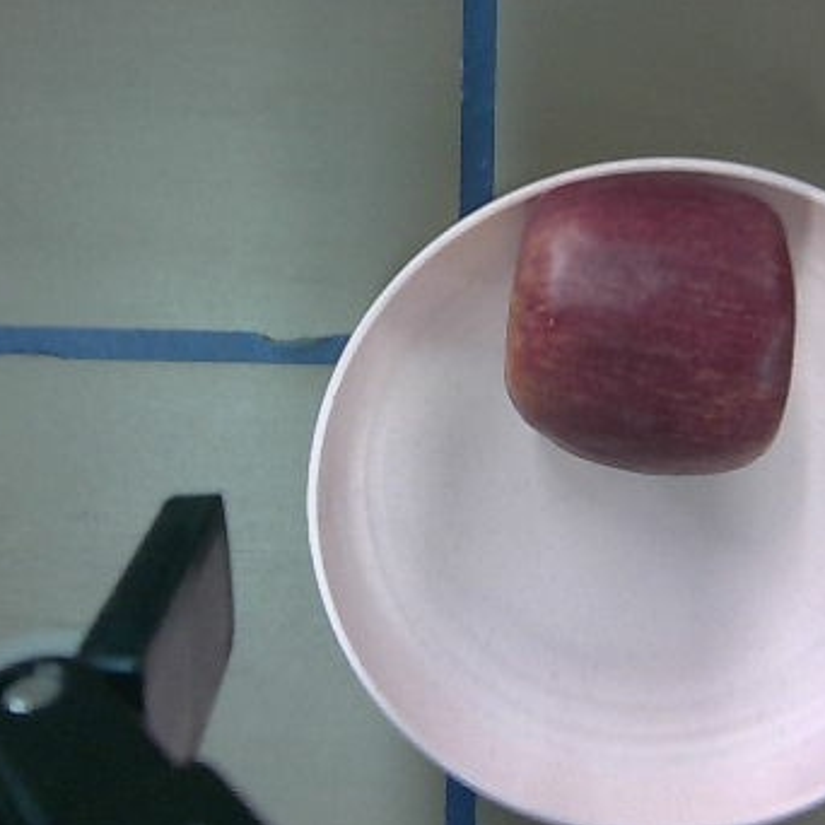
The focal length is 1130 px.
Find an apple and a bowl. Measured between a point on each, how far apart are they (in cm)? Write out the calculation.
Apple: at (652, 283), depth ≈ 25.2 cm
Bowl: at (625, 652), depth ≈ 34.5 cm
Difference in the image plane ≈ 11.5 cm
Depth difference = 34.5 - 25.2 = 9.3 cm
Distance = √(difference in the image plane² + depth difference²) = √(11.5² + 9.3²) = 14.8 cm
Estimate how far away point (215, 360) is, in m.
0.34
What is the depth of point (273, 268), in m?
0.33
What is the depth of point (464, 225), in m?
0.30
